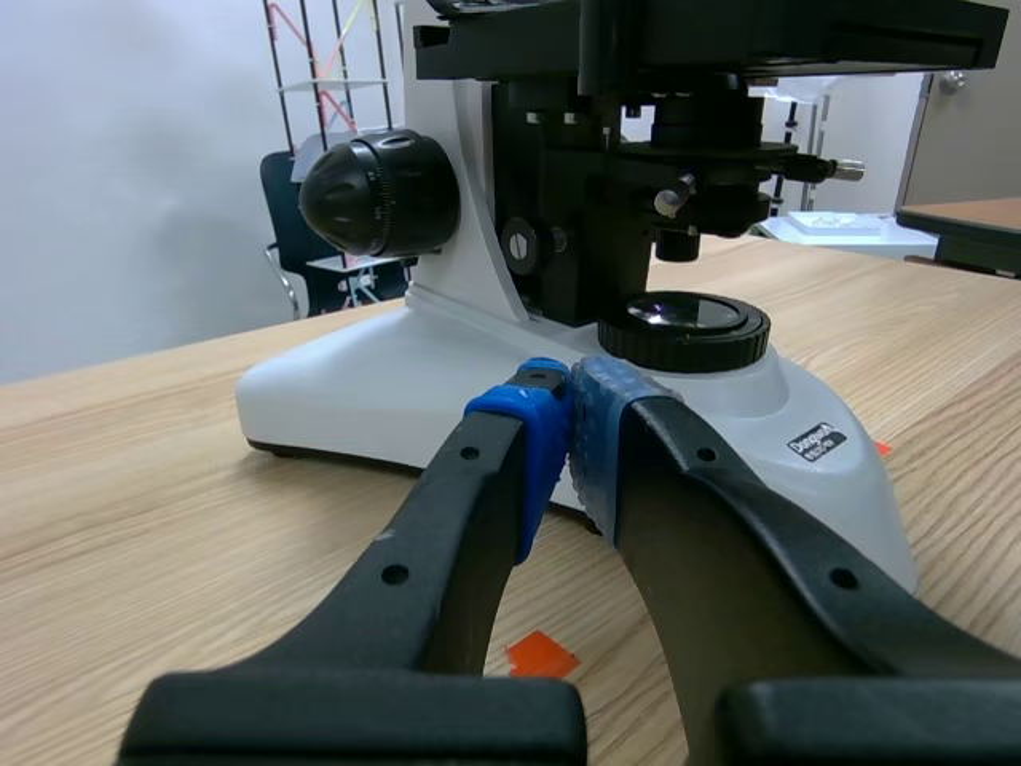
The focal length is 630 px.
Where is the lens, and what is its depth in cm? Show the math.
Position in the image: (685, 319)
Edge pixels: (598, 323), (766, 341)
Size in the image = sqrt((766 - 598)**2 + (341 - 323)**2) = 169 px
Real size ~ 6.1 cm
Depth = focal length * real size / size in the image = 630 * 6.1 / 169 = 22.7 cm
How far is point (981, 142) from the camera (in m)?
2.63
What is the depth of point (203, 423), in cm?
35.1
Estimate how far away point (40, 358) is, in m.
1.47
